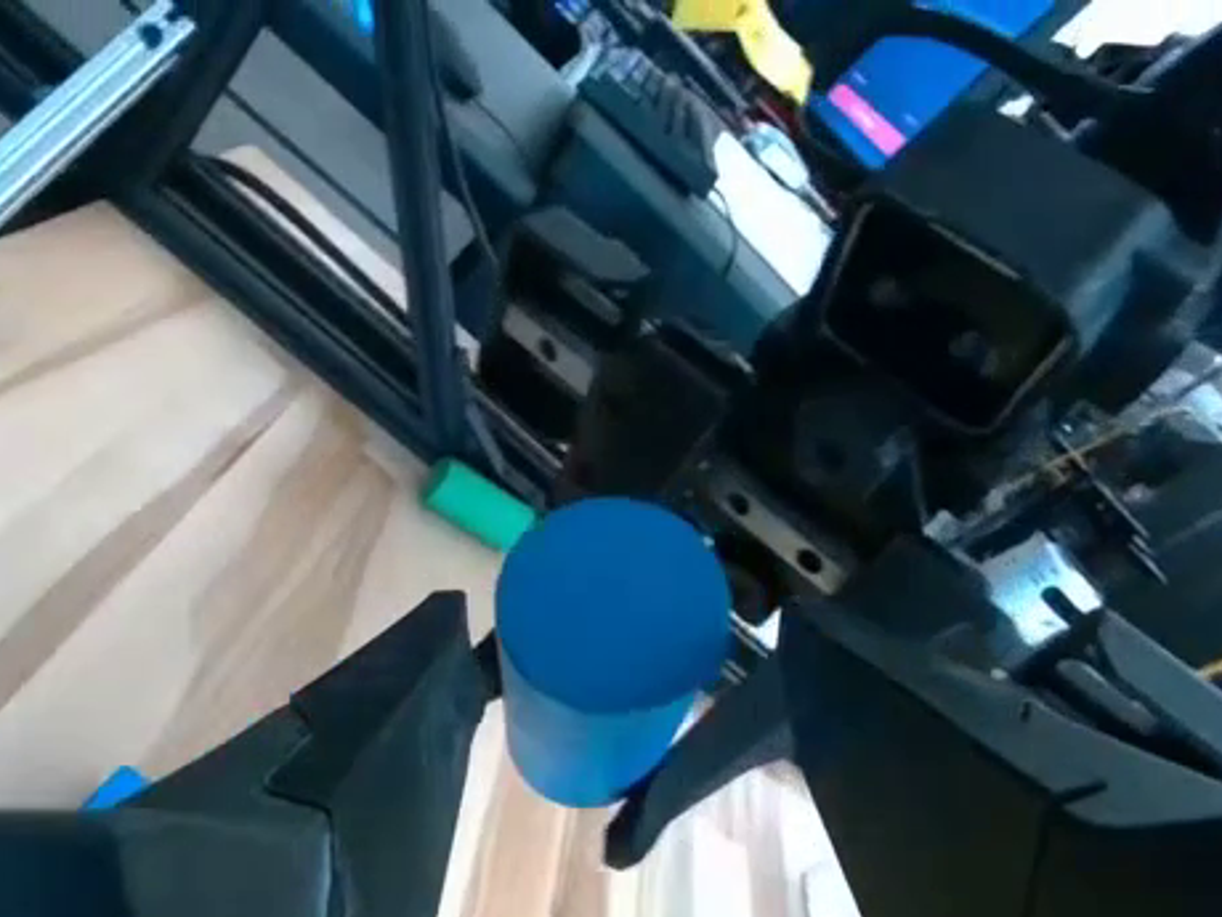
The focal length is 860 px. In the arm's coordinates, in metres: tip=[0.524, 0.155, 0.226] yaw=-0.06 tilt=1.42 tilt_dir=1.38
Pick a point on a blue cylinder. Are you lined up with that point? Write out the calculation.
Blue cylinder: at (609, 647)
Where the gripper would land, going straight down: (642, 631)
Offset right in the picture ≈ -0.003 m
Offset up in the picture ≈ -0.003 m
Picture right, in the arm's axes = (cos(yaw), sin(yaw)) = (cos(-0.06), sin(-0.06)) = (0.998, -0.060)
Picture up, in the arm's axes = (-sin(yaw), cos(yaw)) = (0.060, 0.998)
Move = offset right · picture right + offset up · picture up = -0.003 · (0.998, -0.060) + (-0.003) · (0.060, 0.998) = (-0.003, -0.003) m
New position = tip + move = (0.524, 0.155) + (-0.003, -0.003) = (0.521, 0.152) m
Distance to move = √((-0.003)² + (-0.003)²) = 0.004 m
Lined up (within 0.02 m)? 0.004 < 0.02, so yes
